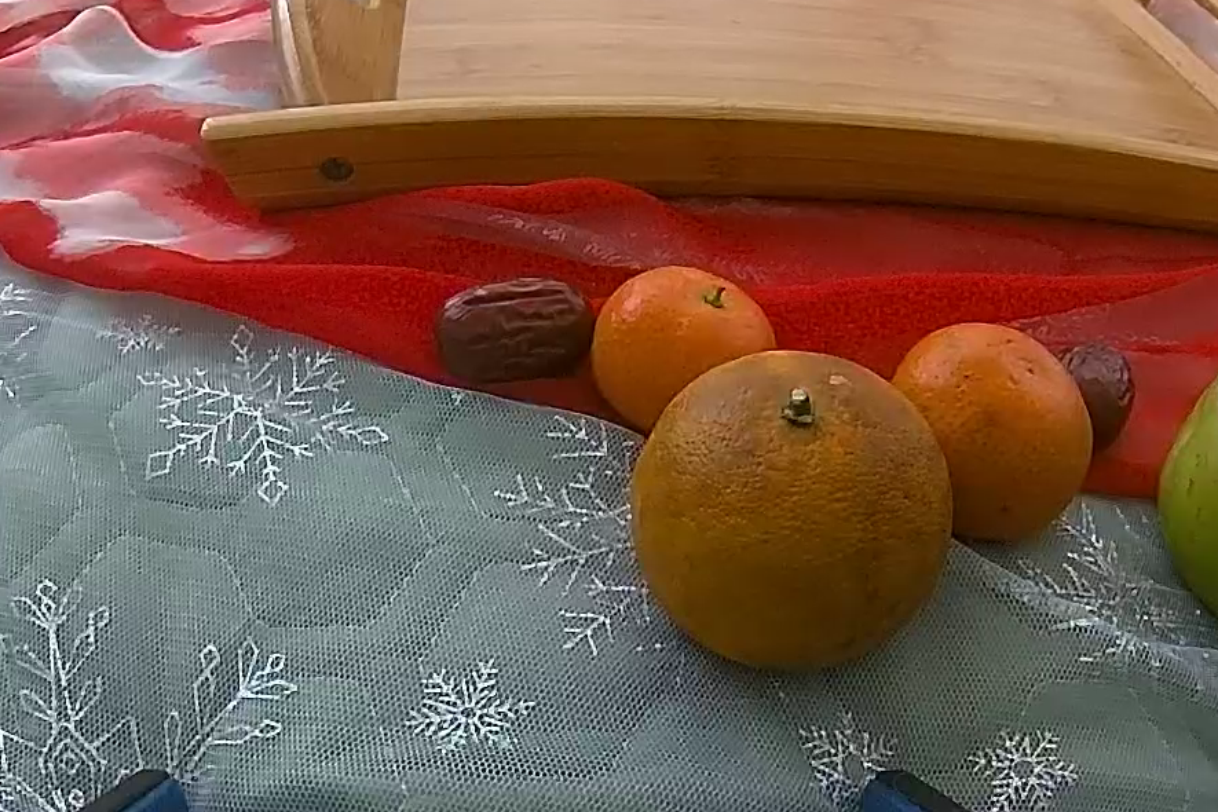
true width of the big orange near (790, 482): 5 cm
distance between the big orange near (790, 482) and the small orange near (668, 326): 5 cm
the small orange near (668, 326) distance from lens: 18 cm
